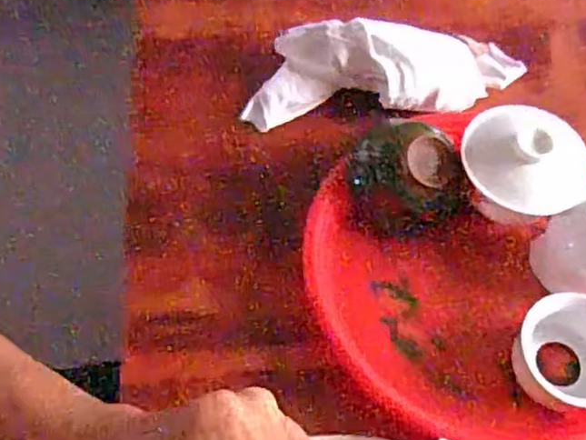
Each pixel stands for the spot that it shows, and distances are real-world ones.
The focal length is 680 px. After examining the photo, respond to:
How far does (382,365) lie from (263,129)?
212 millimetres

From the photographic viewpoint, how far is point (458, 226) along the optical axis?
0.493 m

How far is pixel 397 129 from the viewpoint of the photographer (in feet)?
1.621

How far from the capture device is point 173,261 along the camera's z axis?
50.9cm

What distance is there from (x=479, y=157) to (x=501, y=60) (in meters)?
0.147

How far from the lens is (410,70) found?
528mm

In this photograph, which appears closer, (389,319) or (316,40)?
(389,319)

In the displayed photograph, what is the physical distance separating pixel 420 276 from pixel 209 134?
0.216m

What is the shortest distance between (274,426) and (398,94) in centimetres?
32.8

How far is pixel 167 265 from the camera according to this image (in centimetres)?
50.7

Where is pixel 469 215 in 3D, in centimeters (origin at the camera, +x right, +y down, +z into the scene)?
(12.9, -0.4, 49.4)

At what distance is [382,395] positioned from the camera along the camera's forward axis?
44.6 cm

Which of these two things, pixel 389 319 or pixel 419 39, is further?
pixel 419 39

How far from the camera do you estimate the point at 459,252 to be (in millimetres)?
491

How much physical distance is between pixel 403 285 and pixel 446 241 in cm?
4.5

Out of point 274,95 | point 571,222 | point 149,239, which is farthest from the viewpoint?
point 274,95

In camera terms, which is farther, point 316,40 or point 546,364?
point 316,40

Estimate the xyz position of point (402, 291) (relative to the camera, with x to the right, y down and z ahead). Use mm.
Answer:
(78, 51, 483)

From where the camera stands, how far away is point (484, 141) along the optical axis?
46.7 centimetres

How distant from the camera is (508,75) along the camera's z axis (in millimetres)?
569

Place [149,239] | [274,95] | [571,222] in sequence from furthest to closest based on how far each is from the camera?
[274,95] > [149,239] > [571,222]

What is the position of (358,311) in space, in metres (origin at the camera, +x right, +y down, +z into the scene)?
(0.046, 0.064, 0.473)

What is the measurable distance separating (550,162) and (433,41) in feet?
0.529
